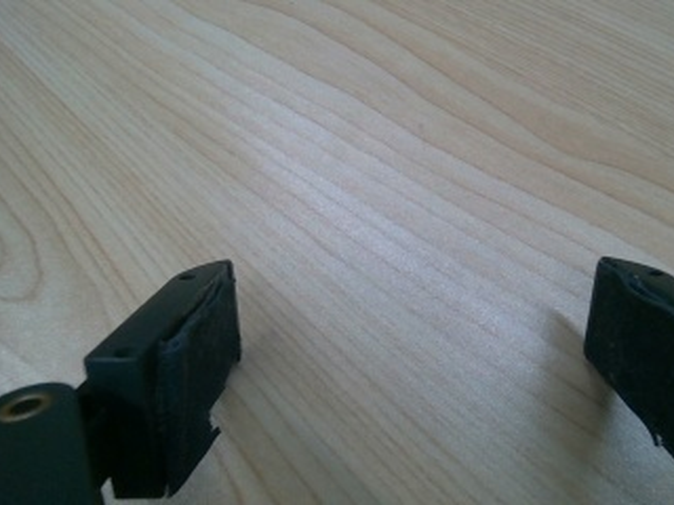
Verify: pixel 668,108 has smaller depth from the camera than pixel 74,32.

Yes

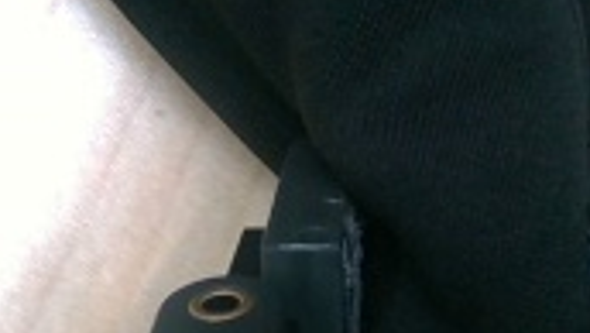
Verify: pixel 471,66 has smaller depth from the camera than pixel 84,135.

Yes

